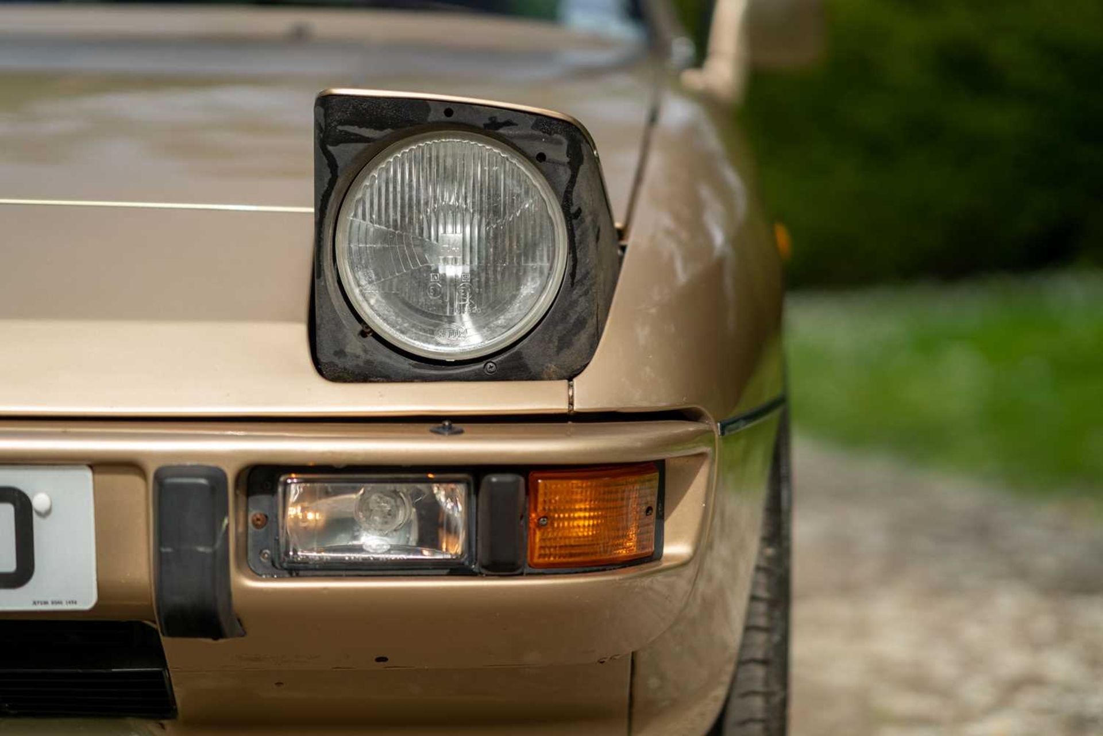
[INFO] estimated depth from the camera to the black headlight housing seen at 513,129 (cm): 153
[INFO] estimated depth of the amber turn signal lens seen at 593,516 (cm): 153
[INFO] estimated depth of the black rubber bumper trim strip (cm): 148
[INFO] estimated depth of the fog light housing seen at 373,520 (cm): 152
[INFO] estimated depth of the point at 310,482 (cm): 150
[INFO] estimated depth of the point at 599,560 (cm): 154
